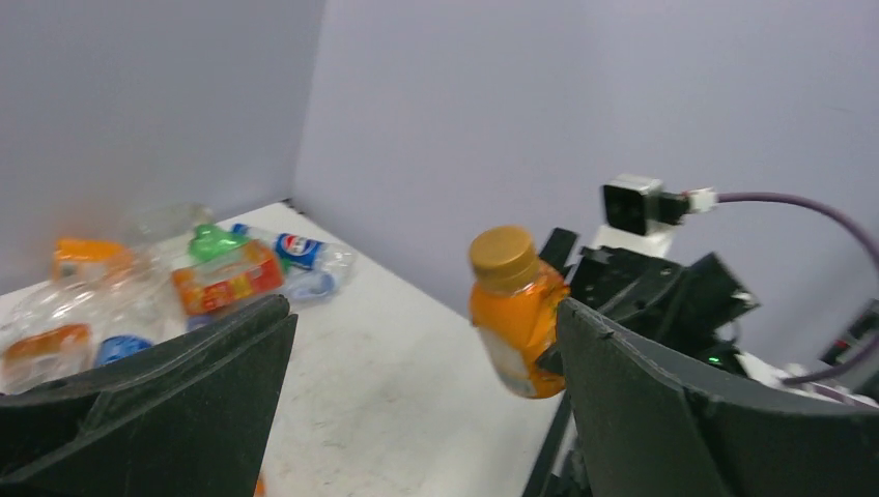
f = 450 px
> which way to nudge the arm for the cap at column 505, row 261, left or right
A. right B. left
A.
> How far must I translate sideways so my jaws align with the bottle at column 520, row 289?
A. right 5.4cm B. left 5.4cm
A.
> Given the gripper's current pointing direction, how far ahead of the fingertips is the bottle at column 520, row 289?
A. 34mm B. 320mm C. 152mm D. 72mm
D.
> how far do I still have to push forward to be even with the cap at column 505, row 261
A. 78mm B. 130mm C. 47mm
A.
